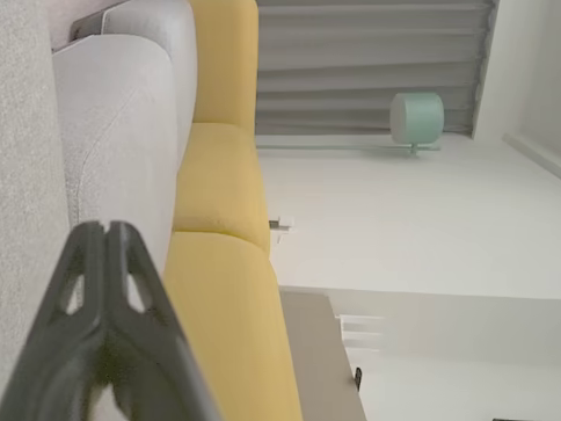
Query: Please report the distance between the lens and point (x=559, y=107).
Result: 3.68 metres.
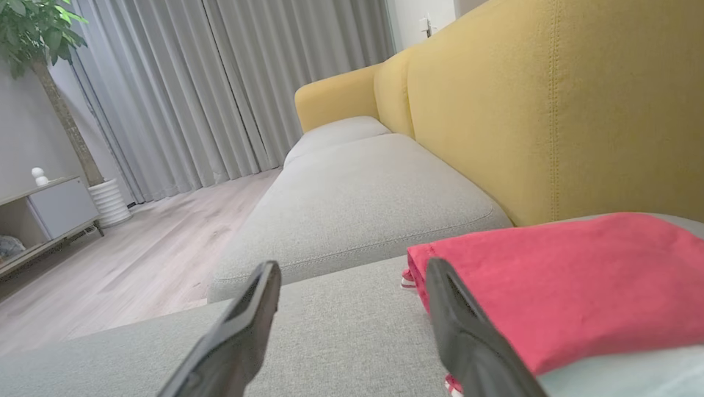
Query: Please report the distance between the lens and point (x=302, y=212).
Result: 0.74 metres.
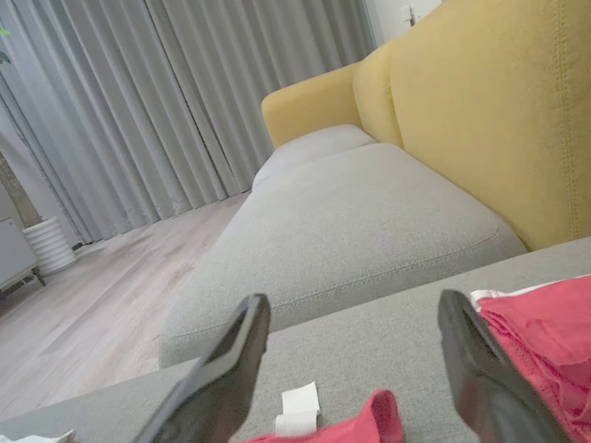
Query: Please report the distance between the lens and point (x=425, y=366).
Result: 0.27 metres.
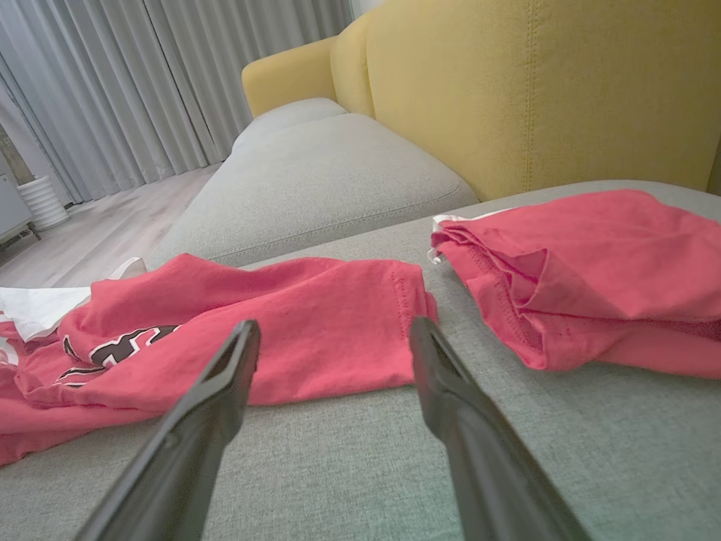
Query: Please report the distance between the lens and point (x=495, y=437).
Result: 0.07 metres.
